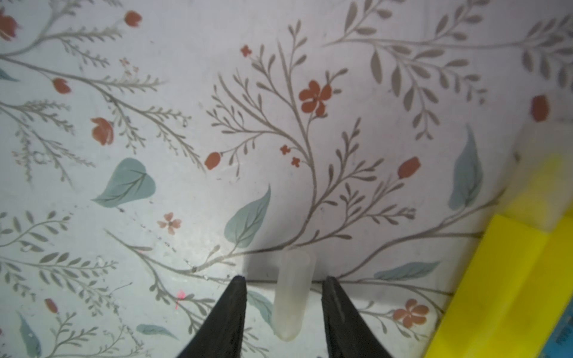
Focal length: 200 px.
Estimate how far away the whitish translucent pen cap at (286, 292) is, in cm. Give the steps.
Physical size: about 1.6 cm
Endpoints: (275, 291), (308, 296)
Apparent size = sqrt((308 - 275)^2 + (296 - 291)^2) = 33 px
Depth = focal length * physical size / apparent size = 200 * 1.6 / 33 = 9.7 cm
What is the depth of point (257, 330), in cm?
10.9
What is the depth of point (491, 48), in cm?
7.5
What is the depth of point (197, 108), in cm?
8.7
